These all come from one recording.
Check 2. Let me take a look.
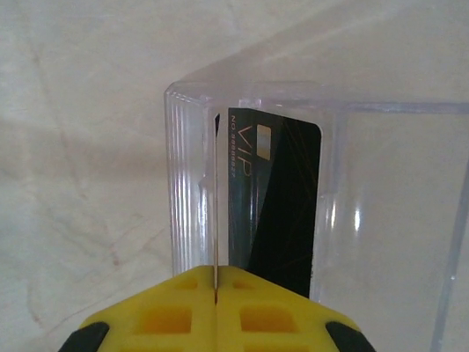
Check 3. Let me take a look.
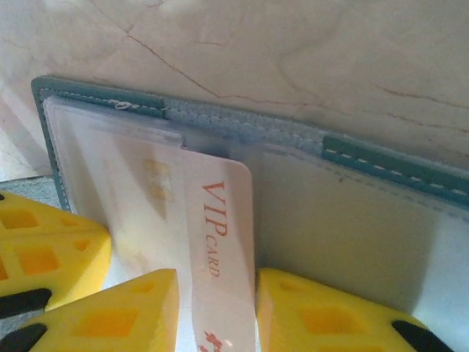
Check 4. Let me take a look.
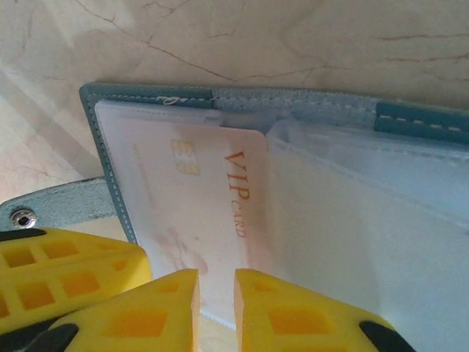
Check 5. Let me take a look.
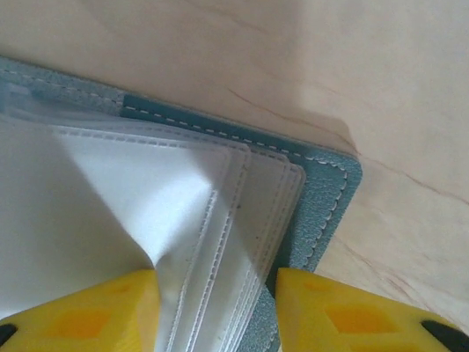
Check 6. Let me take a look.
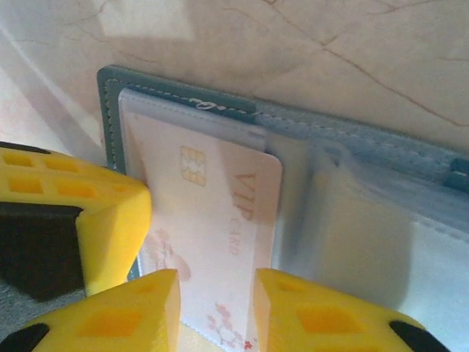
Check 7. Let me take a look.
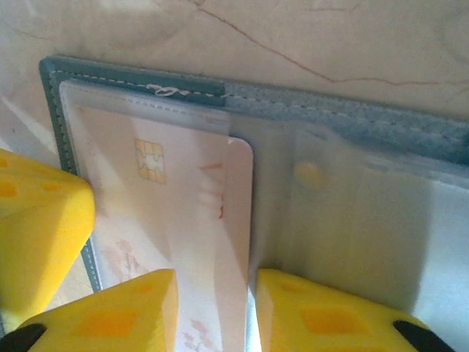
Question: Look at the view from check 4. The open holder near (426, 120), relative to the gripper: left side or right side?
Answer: right

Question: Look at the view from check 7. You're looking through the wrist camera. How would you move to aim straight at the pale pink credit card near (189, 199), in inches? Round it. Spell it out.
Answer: zero inches to the left, one inch up

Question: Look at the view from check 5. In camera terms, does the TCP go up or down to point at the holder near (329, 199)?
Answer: up

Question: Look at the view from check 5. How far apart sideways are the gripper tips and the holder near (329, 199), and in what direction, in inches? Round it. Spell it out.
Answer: one inch to the right

